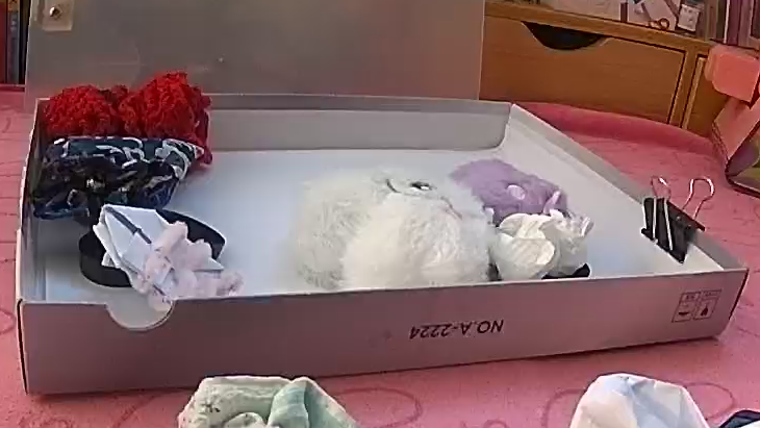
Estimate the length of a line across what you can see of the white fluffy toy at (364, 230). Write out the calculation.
Physical span ≈ 8.0 cm
Opposite edges: (293, 230), (491, 230)
Apparent span = 491 - 293 = 198 px
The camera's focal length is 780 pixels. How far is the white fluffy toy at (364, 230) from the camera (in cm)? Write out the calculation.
Depth = focal length · physical span / apparent span = 780 · 8.0 / 198 = 31.5 cm
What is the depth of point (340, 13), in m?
0.52
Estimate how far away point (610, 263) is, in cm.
36.5
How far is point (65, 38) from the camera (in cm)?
48.9
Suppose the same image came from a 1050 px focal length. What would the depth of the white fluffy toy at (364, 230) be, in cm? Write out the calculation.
Depth = focal length · physical span / apparent span = 1050 · 8.0 / 198 = 42.4 cm
